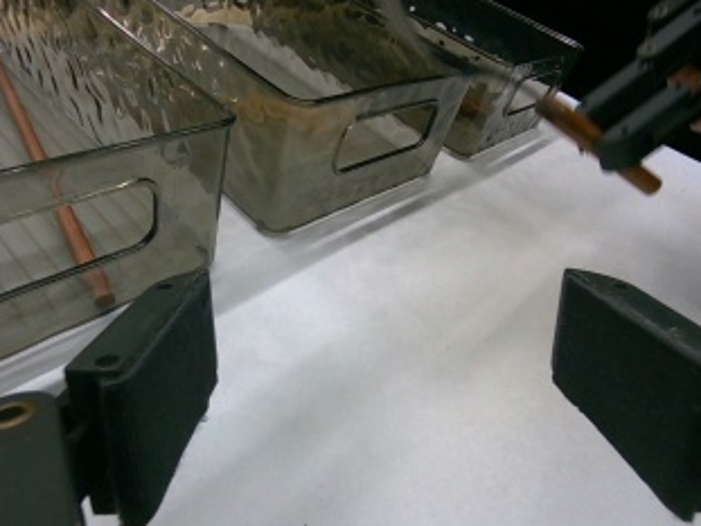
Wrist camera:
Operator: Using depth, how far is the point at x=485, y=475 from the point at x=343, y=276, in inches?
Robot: 4.4
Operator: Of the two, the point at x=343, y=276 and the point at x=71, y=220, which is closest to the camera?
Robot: point at x=71, y=220
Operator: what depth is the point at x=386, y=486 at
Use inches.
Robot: 6.8
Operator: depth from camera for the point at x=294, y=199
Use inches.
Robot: 9.6
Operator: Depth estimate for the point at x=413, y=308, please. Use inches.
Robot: 9.6
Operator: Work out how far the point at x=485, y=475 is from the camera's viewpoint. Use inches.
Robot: 7.3
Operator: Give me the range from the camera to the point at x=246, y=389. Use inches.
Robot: 7.3
